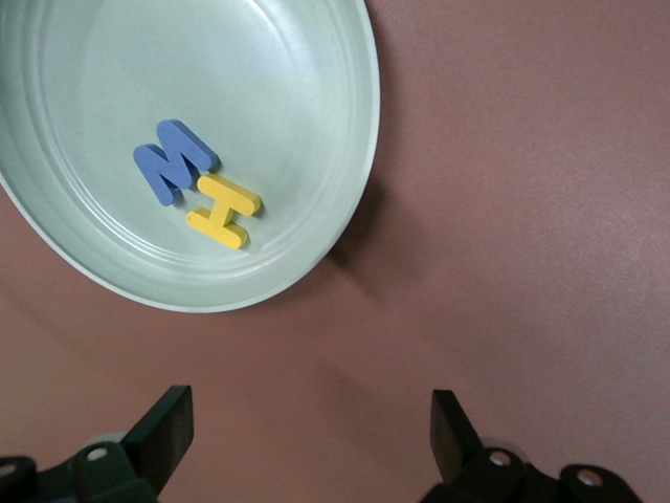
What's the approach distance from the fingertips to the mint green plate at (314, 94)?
3.0 cm
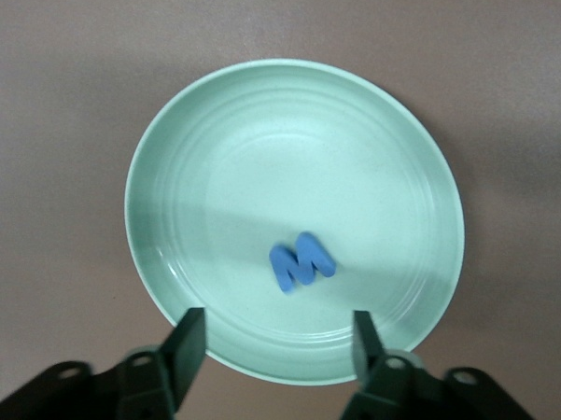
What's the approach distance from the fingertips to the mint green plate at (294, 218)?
6.6 cm
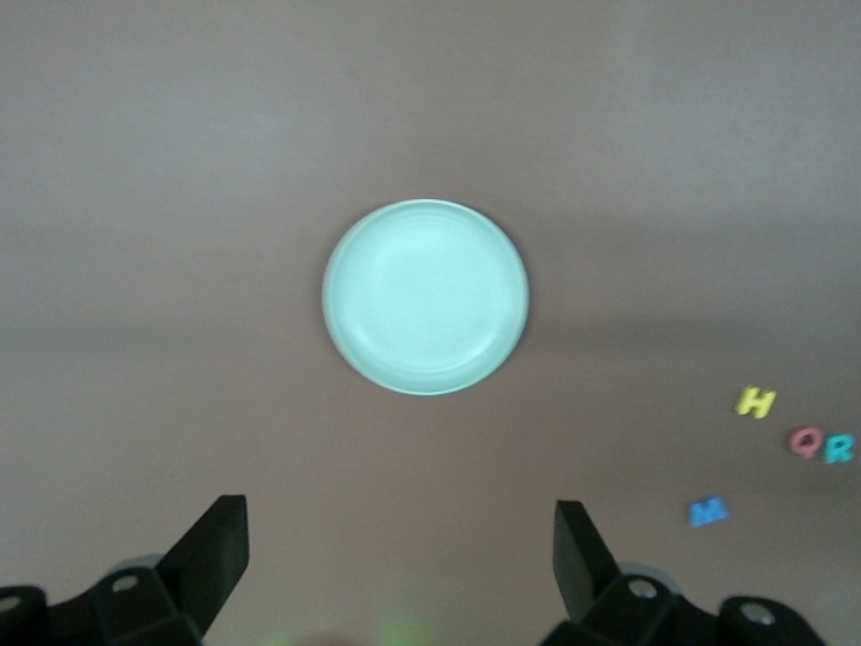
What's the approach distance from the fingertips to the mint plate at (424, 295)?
38.2 cm
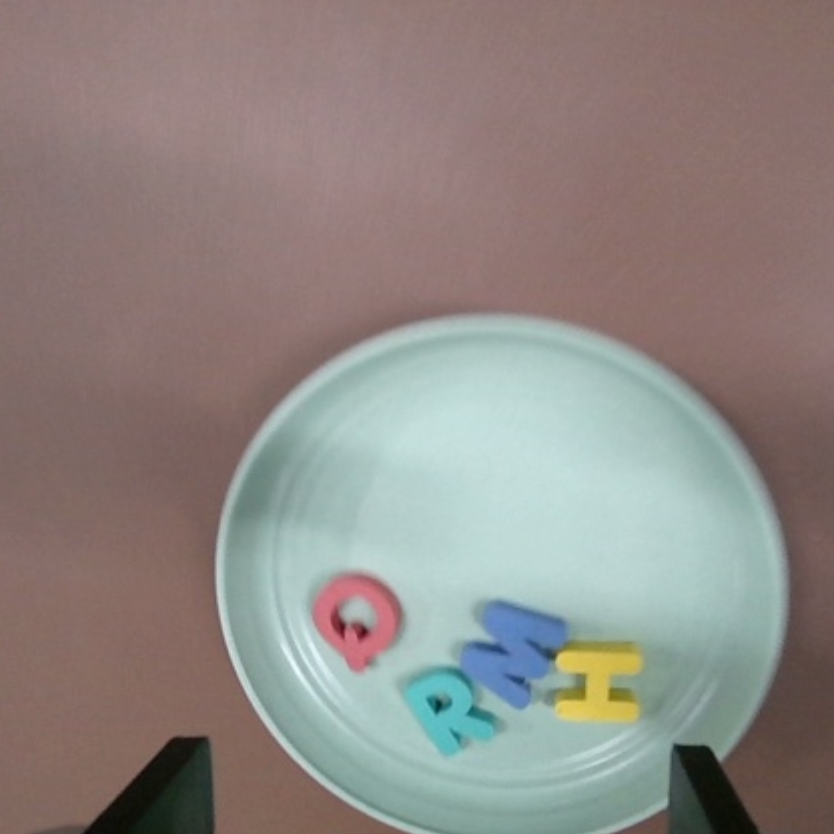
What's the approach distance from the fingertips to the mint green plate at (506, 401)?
11.8 cm
